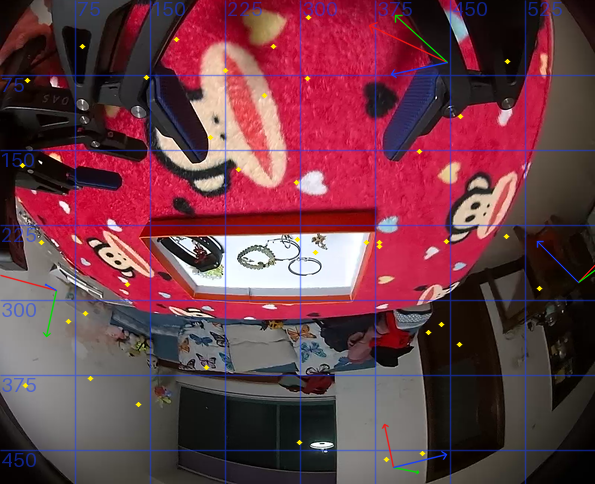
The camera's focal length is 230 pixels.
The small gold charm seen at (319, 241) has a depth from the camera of 12 inches.
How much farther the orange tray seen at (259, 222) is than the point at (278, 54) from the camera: 5 inches.
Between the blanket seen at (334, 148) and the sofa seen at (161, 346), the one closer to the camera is the blanket.
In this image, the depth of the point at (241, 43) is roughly 5 inches.
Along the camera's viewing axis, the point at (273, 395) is 78 inches out.
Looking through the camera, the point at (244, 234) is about 10 inches away.
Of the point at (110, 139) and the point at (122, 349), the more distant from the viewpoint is the point at (122, 349).
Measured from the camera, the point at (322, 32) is 5 inches away.
